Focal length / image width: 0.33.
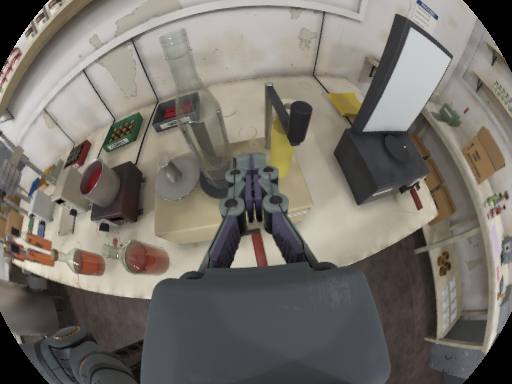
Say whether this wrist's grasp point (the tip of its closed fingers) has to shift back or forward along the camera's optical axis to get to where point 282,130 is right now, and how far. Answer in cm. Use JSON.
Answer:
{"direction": "forward", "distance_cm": 7.0}

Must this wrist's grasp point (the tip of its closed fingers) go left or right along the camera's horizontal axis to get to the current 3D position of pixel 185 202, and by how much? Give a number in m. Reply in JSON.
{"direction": "left", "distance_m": 0.145}

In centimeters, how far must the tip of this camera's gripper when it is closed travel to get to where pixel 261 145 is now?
27.1

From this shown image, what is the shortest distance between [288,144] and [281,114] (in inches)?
1.66

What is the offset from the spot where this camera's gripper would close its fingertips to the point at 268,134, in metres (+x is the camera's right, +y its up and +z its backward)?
(0.029, 0.104, -0.199)

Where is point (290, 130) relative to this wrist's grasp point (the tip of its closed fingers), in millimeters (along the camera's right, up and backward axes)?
(39, 50, -29)

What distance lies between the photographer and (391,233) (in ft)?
1.302

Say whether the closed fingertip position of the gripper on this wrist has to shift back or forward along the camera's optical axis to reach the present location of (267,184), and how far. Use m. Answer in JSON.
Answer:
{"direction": "back", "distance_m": 0.029}

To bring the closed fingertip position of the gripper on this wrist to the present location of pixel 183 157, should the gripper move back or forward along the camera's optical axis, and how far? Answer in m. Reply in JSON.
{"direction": "forward", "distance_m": 0.244}

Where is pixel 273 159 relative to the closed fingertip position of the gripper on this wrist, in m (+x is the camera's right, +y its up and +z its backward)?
(0.031, 0.036, -0.125)

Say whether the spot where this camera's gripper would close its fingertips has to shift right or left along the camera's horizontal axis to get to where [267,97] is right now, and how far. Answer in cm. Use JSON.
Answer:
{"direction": "right", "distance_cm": 2.2}

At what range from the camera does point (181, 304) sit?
40 mm

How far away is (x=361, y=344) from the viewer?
26mm

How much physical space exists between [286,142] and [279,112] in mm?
42

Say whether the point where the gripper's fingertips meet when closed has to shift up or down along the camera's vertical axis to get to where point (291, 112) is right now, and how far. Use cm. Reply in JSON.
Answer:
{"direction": "up", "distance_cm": 6.2}

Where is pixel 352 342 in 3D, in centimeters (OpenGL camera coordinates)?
(2.6, -4.1, -2.8)

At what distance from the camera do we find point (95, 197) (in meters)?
0.325

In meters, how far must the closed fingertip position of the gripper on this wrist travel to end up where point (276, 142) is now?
0.105

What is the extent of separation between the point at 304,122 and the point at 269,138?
205 millimetres

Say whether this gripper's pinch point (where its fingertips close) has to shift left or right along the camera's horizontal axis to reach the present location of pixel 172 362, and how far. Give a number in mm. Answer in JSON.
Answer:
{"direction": "left", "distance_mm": 20}
